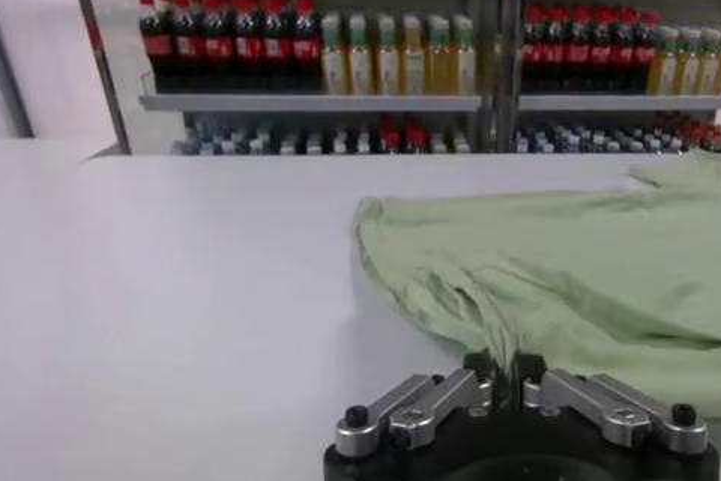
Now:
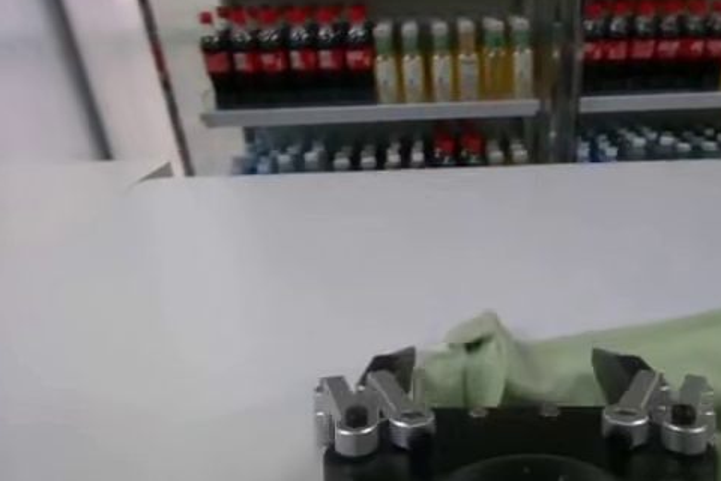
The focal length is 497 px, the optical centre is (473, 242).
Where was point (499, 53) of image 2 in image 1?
[444, 50]
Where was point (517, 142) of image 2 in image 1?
[460, 136]
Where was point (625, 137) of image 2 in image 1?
[562, 135]
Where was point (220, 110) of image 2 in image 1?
[160, 93]
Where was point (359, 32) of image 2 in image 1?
[307, 22]
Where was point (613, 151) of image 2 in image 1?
[550, 147]
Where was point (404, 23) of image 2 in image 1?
[352, 16]
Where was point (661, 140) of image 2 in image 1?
[594, 139]
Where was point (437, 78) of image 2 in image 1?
[384, 72]
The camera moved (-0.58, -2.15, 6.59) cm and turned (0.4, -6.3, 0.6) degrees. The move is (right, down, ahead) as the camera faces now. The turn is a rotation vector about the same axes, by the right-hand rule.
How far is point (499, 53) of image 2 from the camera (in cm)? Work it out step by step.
Same point in image 1: (444, 50)
Lens distortion: small
With the camera's turn undone = (444, 50) rotated by (-0.4, 6.3, -0.6) degrees = (497, 54)
Disparity in x = 497 - 499 = -2 px, too small to triangulate
Depth ≈ 132.1 cm
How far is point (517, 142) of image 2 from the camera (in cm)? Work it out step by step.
Same point in image 1: (460, 136)
Lens distortion: small
With the camera's turn undone = (460, 136) rotated by (-0.4, 6.3, -0.6) degrees = (514, 139)
Disparity in x = 514 - 517 = -3 px, too small to triangulate
Depth ≈ 150.2 cm
